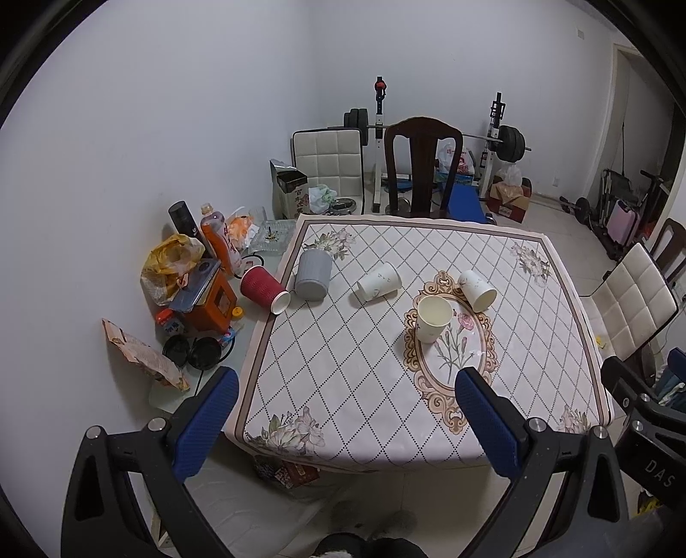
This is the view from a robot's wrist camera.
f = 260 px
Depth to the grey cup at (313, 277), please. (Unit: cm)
About 59.4 centimetres from the camera.
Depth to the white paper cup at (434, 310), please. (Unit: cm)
About 50.2 centimetres from the camera.
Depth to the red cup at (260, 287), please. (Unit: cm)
About 59.2 centimetres from the camera.
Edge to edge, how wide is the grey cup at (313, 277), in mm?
Probably around 78 millimetres.
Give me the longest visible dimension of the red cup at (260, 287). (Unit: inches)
I'd guess 5.2 inches.
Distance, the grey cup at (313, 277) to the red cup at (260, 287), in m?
About 0.126 metres apart.
